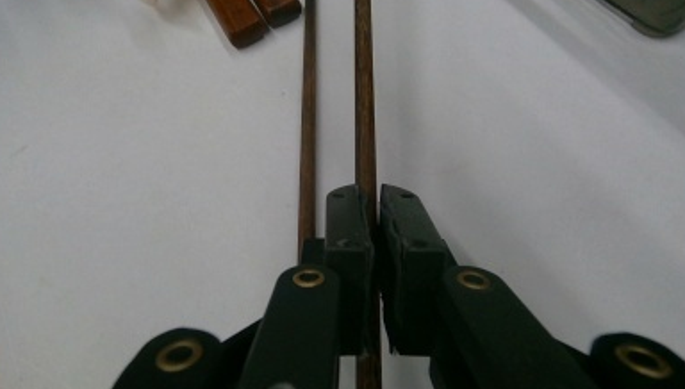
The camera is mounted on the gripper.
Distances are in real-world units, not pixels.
<question>How far is pixel [15, 50] from pixel [375, 29]? Roughly is fine. Spell it out.</question>
<answer>sixteen centimetres</answer>
<question>So how far away from us is pixel [157, 84] in this picture? Roughly is fine. Spell it out.</question>
<answer>sixteen centimetres</answer>
<question>Find which of pixel [41, 309] and pixel [591, 27] lies farther from the camera.</question>
<answer>pixel [591, 27]</answer>
<question>How far into the scene is pixel [8, 236], counting from the camera? Roughly is fine. Spell it out.</question>
<answer>thirteen centimetres</answer>
